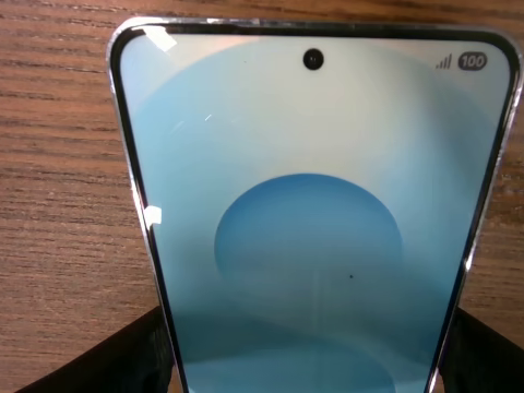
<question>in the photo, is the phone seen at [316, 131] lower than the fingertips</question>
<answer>No.</answer>
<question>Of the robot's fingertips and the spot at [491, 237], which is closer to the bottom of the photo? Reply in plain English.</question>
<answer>The robot's fingertips are closer to the bottom edge than the spot at [491, 237].</answer>
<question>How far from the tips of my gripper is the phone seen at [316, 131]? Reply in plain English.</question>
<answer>The phone seen at [316, 131] is 5.4 cm away.</answer>
